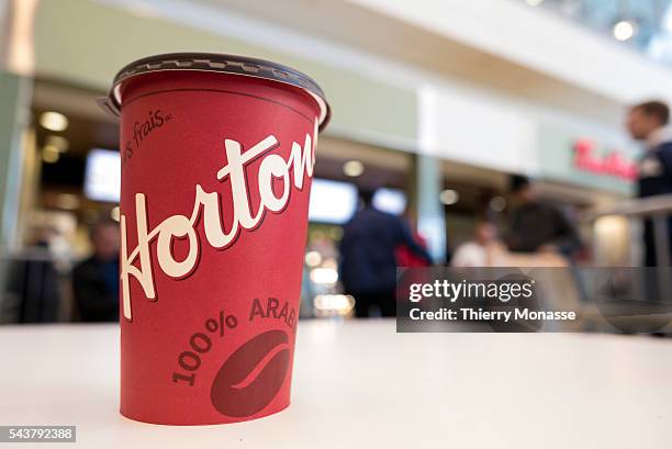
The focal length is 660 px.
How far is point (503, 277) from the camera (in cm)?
33.0
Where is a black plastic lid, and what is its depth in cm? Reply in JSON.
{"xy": [216, 66], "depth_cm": 26.9}
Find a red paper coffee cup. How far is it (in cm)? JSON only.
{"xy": [212, 232], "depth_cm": 26.9}
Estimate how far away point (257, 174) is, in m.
0.272
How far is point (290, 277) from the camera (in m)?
0.284
